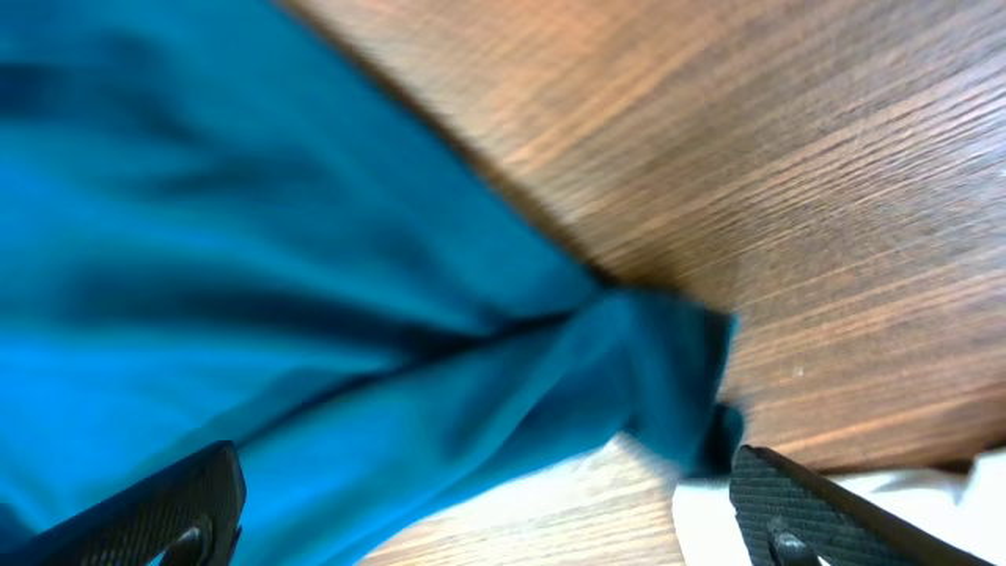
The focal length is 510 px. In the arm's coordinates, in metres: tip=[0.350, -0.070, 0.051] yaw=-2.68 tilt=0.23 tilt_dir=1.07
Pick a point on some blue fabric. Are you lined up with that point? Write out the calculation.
Blue fabric: at (280, 291)
Where the gripper would land: (542, 280)
Error right in the picture ≈ -0.089 m
Error up in the picture ≈ -0.016 m
Picture right, in the arm's axes = (cos(yaw), sin(yaw)) = (cos(-2.68), sin(-2.68)) = (-0.895, -0.445)
Picture up, in the arm's axes = (-sin(yaw), cos(yaw)) = (0.445, -0.895)
Move = error right * picture right + error up * picture up = -0.089 * (-0.895, -0.445) + (-0.016) * (0.445, -0.895) = (0.073, 0.054) m
Goal = tip + move = (0.350, -0.070) + (0.073, 0.054) = (0.423, -0.016) m
Distance to move = sqrt(0.073^2 + 0.054^2) = 0.091 m
Lined up (within 0.02 m)? 0.091 >= 0.02, so no
